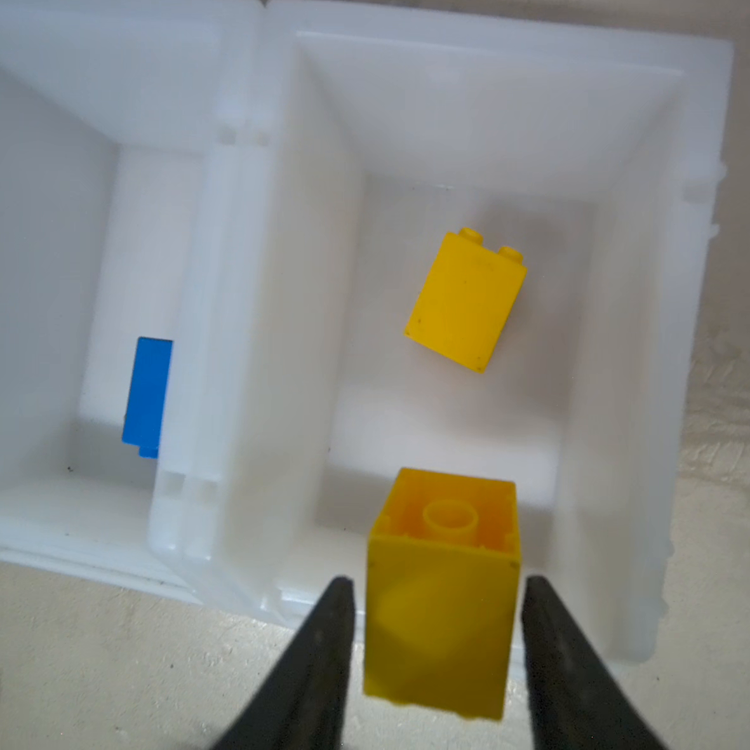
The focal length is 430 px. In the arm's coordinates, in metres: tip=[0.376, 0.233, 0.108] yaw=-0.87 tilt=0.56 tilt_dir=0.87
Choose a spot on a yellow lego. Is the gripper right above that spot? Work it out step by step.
Yellow lego: at (467, 301)
Where the gripper would land: (434, 608)
Offset right in the image: about 0.006 m
Offset up in the image: about 0.075 m
Image right, in the arm's axes = (cos(yaw), sin(yaw)) = (cos(-0.87), sin(-0.87)) = (0.645, -0.764)
Image up, in the arm's axes = (-sin(yaw), cos(yaw)) = (0.764, 0.645)
Move = offset right * image right + offset up * image up = 0.006 * (0.645, -0.764) + 0.075 * (0.764, 0.645) = (0.061, 0.044) m
Goal = tip + move = (0.376, 0.233) + (0.061, 0.044) = (0.437, 0.277) m
Distance to move = sqrt(0.061^2 + 0.044^2) = 0.075 m
Lined up (within 0.02 m)? 0.075 >= 0.02, so no
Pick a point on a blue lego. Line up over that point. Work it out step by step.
Blue lego: at (148, 396)
Where the gripper would land: (434, 608)
Offset right in the image: about -0.118 m
Offset up in the image: about 0.045 m
Image right, in the arm's axes = (cos(yaw), sin(yaw)) = (cos(-0.87), sin(-0.87)) = (0.645, -0.764)
Image up, in the arm's axes = (-sin(yaw), cos(yaw)) = (0.764, 0.645)
Move = offset right * image right + offset up * image up = -0.118 * (0.645, -0.764) + 0.045 * (0.764, 0.645) = (-0.042, 0.119) m
Goal = tip + move = (0.376, 0.233) + (-0.042, 0.119) = (0.334, 0.352) m
Distance to move = sqrt((-0.042)^2 + 0.119^2) = 0.126 m
Already lined up (within 0.02 m)? 0.126 >= 0.02, so no
